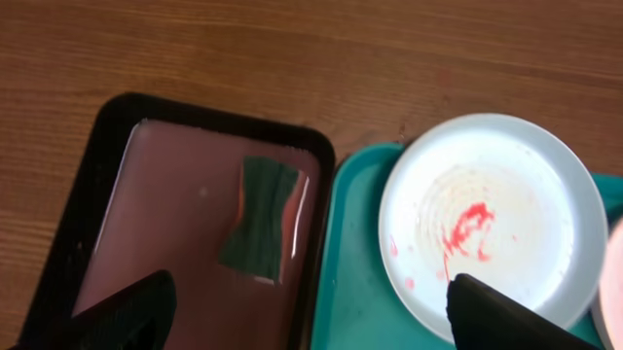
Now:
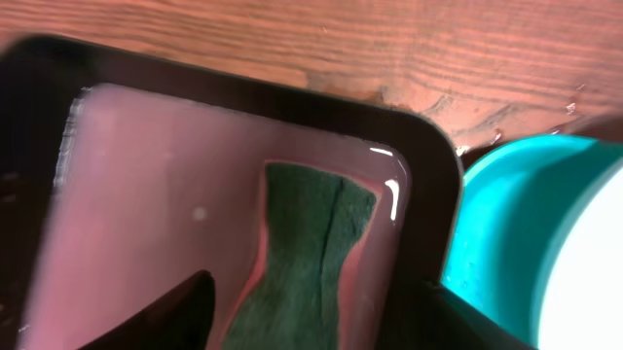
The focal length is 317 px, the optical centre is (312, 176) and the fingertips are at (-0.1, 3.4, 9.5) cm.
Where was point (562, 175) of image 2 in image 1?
[392, 162]
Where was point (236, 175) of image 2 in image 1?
[225, 169]
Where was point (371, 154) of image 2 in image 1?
[299, 155]
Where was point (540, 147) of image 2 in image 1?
[382, 149]
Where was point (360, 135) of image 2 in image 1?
[293, 145]
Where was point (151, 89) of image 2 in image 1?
[178, 122]
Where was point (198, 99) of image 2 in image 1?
[204, 127]
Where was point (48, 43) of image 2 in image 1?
[126, 94]
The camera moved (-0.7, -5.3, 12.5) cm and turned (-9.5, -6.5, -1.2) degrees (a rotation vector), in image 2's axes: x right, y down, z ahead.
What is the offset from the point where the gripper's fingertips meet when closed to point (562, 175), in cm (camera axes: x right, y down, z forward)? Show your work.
In image 1: (392, 162)
Lens distortion: small
With the camera's turn undone = (392, 162) rotated by (9.5, 6.5, 1.2) degrees = (435, 109)
Shift in x = 435 - 562 = -127 px
Pixels from centre = 435 - 312 = 123 px
Depth = (focal length × move right - pixels from centre × move ahead) / shift = (317 × (-0.7) - 123 × 12.5) / (-127) = (-221.9 - 1537.5) / (-127) = -1759.4 / (-127) = 13.9 cm
Right of the camera = (x - centre x) × depth / focal length = (562 - 312) × 13.9 / 317 = 11.0 cm
Down from the camera = (y - centre y) × depth / focal length = (175 - 176) × 13.9 / 317 = 0.0 cm
From the fingertips = (right, down, depth) - fingertips = (11.0, 0.0, 13.9) - (-0.1, 3.4, 9.5) = (11.1, -3.4, 4.4) cm
Between the fingers? no
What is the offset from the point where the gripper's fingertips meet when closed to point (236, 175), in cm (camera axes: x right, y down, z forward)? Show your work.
In image 1: (225, 169)
Lens distortion: small
With the camera's turn undone = (225, 169) rotated by (9.5, 6.5, 1.2) degrees = (262, 115)
Shift in y = 115 - 175 = -60 px
Pixels from centre = 115 - 176 = -61 px
Depth = (focal length × move down - pixels from centre × move ahead) / shift = (317 × (-5.3) - (-61) × 12.5) / (-60) = (-1680.1 - (-762.5)) / (-60) = -917.6 / (-60) = 15.3 cm
Right of the camera = (x - centre x) × depth / focal length = (236 - 312) × 15.3 / 317 = -3.7 cm
Down from the camera = (y - centre y) × depth / focal length = (175 - 176) × 15.3 / 317 = 0.0 cm
From the fingertips = (right, down, depth) - fingertips = (-3.7, 0.0, 15.3) - (-0.1, 3.4, 9.5) = (-3.6, -3.4, 5.8) cm
Between the fingers? no
